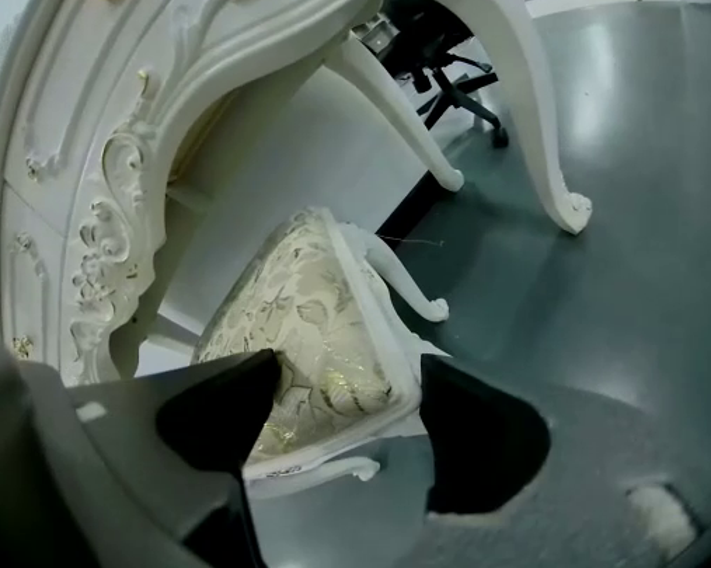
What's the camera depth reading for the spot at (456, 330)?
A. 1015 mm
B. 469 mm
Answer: B. 469 mm
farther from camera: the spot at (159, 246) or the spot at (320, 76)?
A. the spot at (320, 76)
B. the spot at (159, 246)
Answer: A. the spot at (320, 76)
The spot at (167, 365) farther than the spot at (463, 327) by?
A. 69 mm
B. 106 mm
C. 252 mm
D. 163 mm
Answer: B. 106 mm
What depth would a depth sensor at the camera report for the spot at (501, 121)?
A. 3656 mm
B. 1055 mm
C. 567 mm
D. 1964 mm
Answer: C. 567 mm
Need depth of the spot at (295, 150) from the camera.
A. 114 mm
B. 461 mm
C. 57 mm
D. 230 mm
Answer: B. 461 mm
